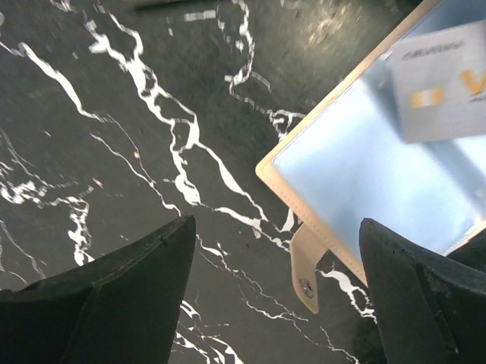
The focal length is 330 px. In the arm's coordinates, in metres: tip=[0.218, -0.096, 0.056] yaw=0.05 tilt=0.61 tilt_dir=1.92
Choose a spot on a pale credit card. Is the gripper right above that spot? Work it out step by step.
Pale credit card: at (481, 95)
Spot straight below the gripper: (289, 198)
Error right in the image ~ 0.077 m
Error up in the image ~ 0.057 m
Image right, in the arm's axes = (cos(yaw), sin(yaw)) = (cos(0.05), sin(0.05)) = (0.999, 0.050)
Image up, in the arm's axes = (-sin(yaw), cos(yaw)) = (-0.050, 0.999)
Move = error right * image right + error up * image up = 0.077 * (0.999, 0.050) + 0.057 * (-0.050, 0.999) = (0.074, 0.061) m
Goal = tip + move = (0.218, -0.096) + (0.074, 0.061) = (0.292, -0.035) m
Distance to move = sqrt(0.074**2 + 0.061**2) = 0.096 m
Lined up (within 0.02 m)? 0.096 >= 0.02, so no
